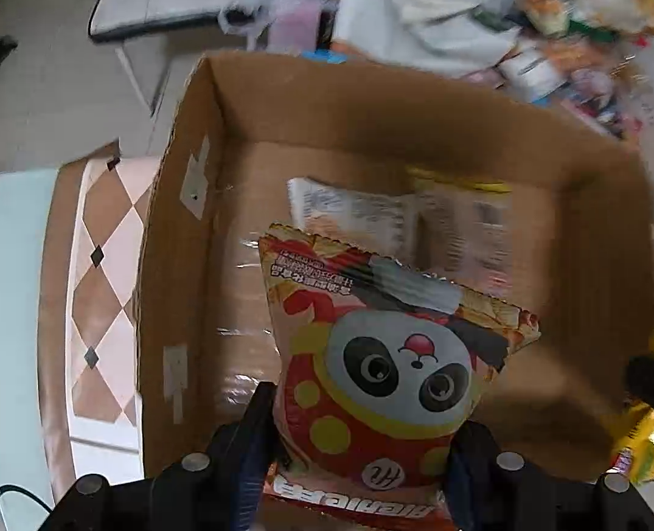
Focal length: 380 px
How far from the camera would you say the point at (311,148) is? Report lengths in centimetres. I'd estimate 28.3 cm.
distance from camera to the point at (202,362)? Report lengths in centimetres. The depth is 25.2 cm.
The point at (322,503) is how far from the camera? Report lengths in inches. The camera is 3.8 in from the point at (322,503).
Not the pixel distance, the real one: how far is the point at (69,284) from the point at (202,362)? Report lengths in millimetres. Looks like 139 mm.
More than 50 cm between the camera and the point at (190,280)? No.
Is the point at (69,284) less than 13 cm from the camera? No.
